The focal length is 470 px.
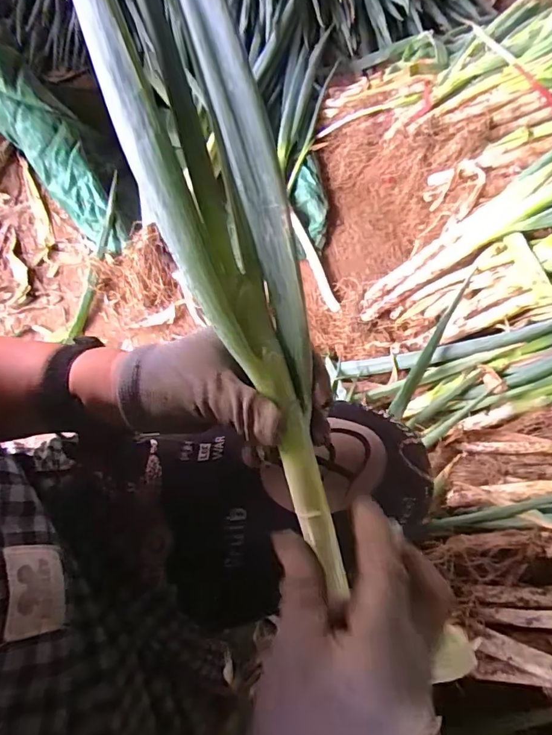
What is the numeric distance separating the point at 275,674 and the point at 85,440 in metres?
0.229

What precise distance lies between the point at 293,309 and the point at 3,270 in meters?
0.928

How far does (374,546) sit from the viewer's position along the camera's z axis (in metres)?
0.244

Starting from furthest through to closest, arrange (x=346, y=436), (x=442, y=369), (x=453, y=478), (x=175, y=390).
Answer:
1. (x=442, y=369)
2. (x=453, y=478)
3. (x=346, y=436)
4. (x=175, y=390)

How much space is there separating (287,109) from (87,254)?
0.636 meters

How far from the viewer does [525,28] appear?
3.337 feet

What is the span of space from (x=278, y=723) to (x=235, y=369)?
0.590 feet

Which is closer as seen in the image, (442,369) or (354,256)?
(442,369)

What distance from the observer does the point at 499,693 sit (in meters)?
0.542

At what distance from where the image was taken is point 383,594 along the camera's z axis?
0.229 m

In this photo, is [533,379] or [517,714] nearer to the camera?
[517,714]

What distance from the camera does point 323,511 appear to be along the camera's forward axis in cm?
28.7

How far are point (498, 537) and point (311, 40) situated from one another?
4.280 feet

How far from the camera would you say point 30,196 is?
1.073 metres

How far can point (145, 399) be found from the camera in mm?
295

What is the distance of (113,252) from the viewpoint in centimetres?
100.3

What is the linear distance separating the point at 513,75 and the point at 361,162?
1.076 feet

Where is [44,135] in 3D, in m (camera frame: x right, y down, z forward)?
(-0.470, -0.471, 0.960)

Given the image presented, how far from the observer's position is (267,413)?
0.272 meters

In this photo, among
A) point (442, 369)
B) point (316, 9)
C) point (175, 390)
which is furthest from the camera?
point (316, 9)

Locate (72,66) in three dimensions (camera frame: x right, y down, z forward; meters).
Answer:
(-0.518, -0.764, 1.203)

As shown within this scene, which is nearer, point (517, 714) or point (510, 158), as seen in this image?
point (517, 714)

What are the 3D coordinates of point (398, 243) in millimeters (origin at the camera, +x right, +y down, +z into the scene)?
(271, -275, 1048)
